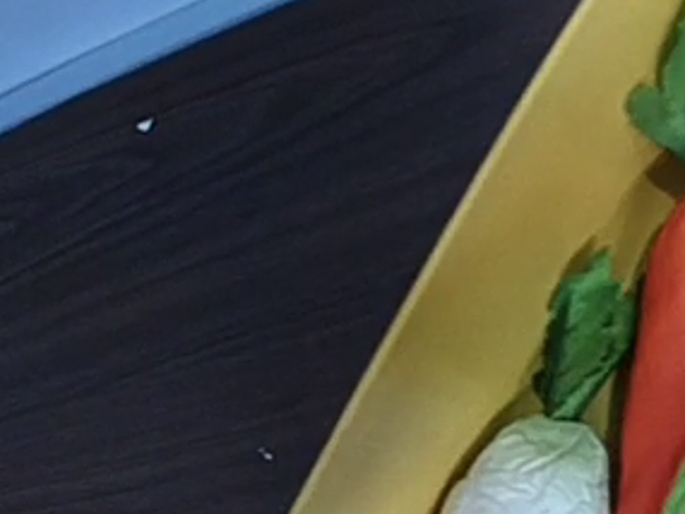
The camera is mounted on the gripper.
Q: If you measured straight from the point at (97,111) to the point at (73,435) with a ruler, what would you get?
A: Around 0.150 m.
Q: Between the point at (402,231) and the point at (590,111), what's closest to the camera?
A: the point at (590,111)
Q: Looking at this photo, what's the depth of the point at (400,18)?
A: About 0.324 m from the camera.
Q: Is the point at (97,111) set back farther from the camera than the point at (681,22)? True or false?
A: true
Q: the depth at the point at (99,238)?
A: The depth is 0.350 m.
